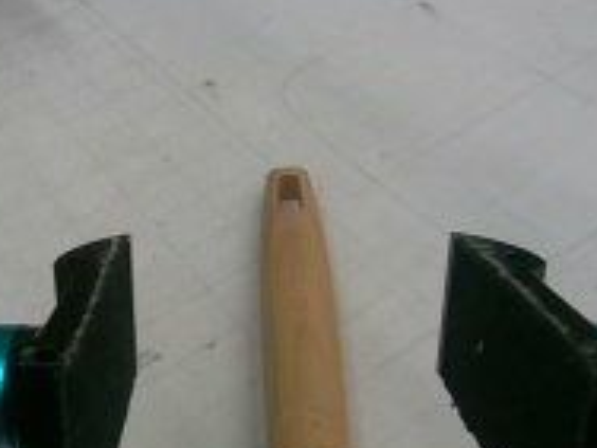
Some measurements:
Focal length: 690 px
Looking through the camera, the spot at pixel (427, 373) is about 0.21 m away.
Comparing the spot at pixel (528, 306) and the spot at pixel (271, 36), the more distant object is the spot at pixel (271, 36).
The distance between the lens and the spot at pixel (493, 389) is 0.09 m.
